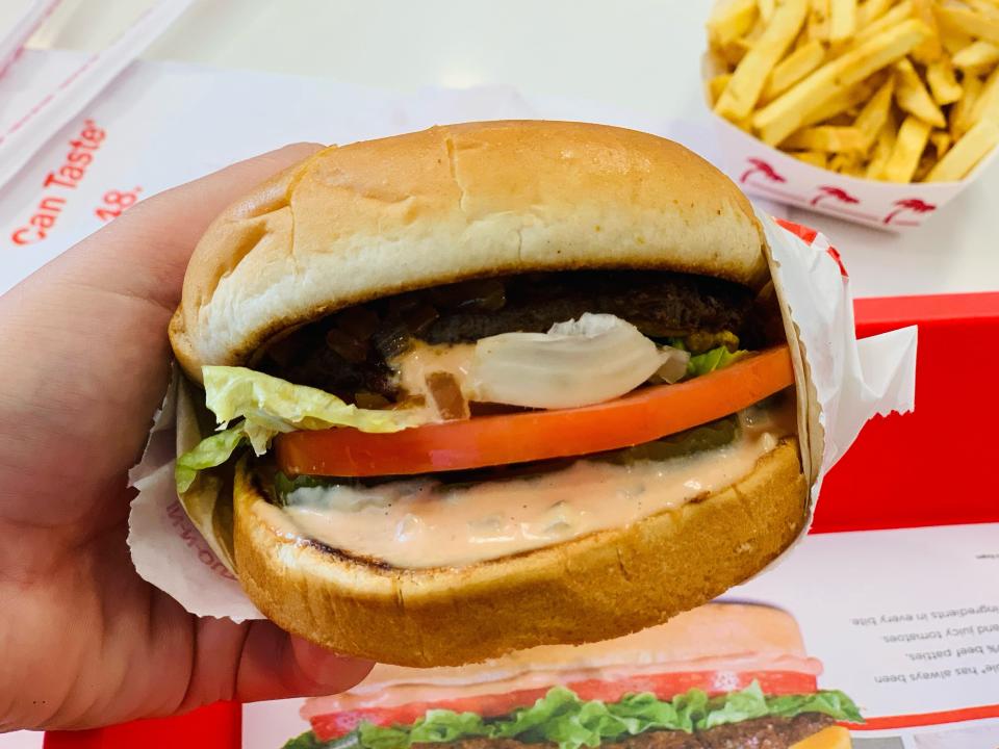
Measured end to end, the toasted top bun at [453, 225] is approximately 9.3 centimetres.
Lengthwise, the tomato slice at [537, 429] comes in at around 9.0 centimetres.
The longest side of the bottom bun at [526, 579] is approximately 9.4 centimetres.
